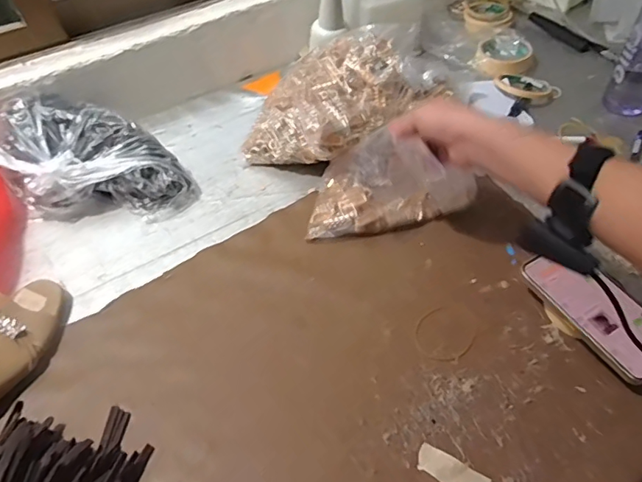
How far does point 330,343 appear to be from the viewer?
20.38 inches

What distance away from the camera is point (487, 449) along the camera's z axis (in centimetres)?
44.2

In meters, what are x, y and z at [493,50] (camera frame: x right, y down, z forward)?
(0.306, -0.337, 0.850)

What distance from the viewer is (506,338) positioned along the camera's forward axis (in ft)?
1.680

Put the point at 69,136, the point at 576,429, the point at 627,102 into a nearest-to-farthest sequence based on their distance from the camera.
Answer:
1. the point at 576,429
2. the point at 69,136
3. the point at 627,102

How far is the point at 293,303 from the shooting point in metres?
0.551

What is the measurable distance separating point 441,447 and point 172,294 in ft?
1.109

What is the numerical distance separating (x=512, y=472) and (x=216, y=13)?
0.767m

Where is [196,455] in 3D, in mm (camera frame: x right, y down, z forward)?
(-117, 200, 458)

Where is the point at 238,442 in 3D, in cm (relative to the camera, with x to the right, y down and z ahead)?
(-7.7, 19.0, 46.1)

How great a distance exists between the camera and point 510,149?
1.406 ft

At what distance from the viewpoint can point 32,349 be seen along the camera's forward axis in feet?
1.695

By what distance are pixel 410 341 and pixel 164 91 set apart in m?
0.586

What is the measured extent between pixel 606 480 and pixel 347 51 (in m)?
0.590

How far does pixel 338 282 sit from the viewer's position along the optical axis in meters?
0.565

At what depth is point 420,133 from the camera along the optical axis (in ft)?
1.654

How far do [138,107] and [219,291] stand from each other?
0.400 m

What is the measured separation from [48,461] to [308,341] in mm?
255

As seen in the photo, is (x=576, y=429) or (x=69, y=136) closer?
(x=576, y=429)

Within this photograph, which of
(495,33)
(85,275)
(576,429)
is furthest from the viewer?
(495,33)

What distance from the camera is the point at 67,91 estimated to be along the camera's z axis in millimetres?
724

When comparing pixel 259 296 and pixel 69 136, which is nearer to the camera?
pixel 259 296
